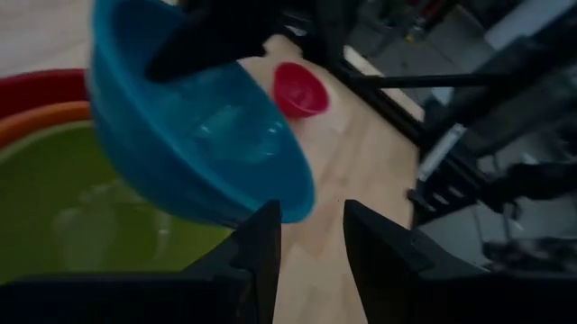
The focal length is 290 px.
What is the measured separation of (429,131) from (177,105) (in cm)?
66.0

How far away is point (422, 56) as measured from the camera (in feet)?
12.22

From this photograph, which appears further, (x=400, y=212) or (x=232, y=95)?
(x=400, y=212)

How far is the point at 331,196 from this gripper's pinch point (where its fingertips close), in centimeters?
38.8

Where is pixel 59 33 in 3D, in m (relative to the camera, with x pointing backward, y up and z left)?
(-0.386, 0.176, 0.309)

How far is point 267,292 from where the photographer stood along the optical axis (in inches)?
2.89

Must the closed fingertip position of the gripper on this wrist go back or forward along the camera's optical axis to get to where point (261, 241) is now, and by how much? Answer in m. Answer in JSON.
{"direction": "back", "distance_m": 0.039}

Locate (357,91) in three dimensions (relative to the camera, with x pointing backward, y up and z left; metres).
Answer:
(-0.710, 0.180, -0.162)

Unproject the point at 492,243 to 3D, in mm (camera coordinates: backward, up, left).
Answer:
(-1727, -469, -1206)

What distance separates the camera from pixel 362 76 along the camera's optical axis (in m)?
0.70

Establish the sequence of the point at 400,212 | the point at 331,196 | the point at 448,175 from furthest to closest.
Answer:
the point at 448,175
the point at 400,212
the point at 331,196

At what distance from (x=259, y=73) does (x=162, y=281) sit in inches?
21.98

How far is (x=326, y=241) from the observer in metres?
0.44

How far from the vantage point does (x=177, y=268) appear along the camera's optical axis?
260 mm

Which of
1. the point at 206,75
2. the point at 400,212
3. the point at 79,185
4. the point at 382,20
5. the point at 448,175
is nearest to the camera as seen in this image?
the point at 206,75

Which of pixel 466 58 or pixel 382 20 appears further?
pixel 466 58

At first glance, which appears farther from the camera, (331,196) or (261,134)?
(331,196)

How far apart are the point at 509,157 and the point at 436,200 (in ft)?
8.82

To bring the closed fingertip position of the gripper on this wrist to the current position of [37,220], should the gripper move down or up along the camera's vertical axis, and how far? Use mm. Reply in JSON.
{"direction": "down", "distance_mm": 24}

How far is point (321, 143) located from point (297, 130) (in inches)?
2.15

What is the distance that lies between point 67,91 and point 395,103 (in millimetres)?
670

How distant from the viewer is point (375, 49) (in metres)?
3.18

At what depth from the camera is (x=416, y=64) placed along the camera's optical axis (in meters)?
3.51

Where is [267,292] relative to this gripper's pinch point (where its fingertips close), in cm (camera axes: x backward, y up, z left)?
(3.6, -1.3, 1.6)

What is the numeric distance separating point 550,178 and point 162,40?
0.82 m

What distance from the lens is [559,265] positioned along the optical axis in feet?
4.10

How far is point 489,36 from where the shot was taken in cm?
433.4
